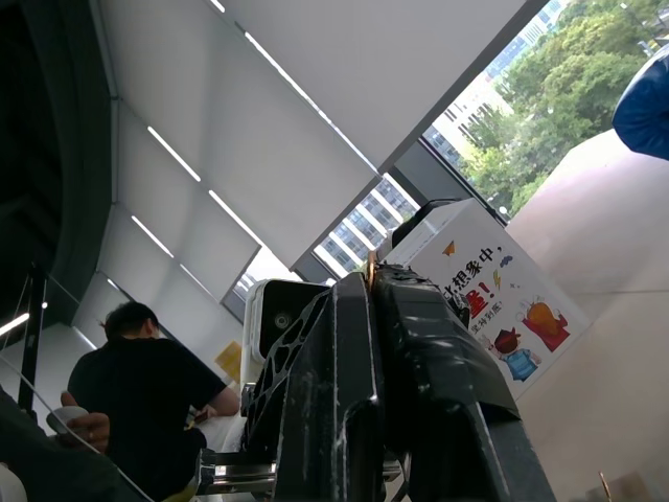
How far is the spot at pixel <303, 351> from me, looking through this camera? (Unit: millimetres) around 67 millimetres
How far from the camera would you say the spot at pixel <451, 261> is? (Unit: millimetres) around 345 millimetres
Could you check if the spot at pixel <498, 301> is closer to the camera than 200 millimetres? nope
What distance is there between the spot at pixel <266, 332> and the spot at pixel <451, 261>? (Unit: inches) around 8.1 inches
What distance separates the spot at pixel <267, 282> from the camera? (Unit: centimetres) around 19.4 centimetres
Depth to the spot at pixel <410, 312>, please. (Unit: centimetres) around 6.8 centimetres
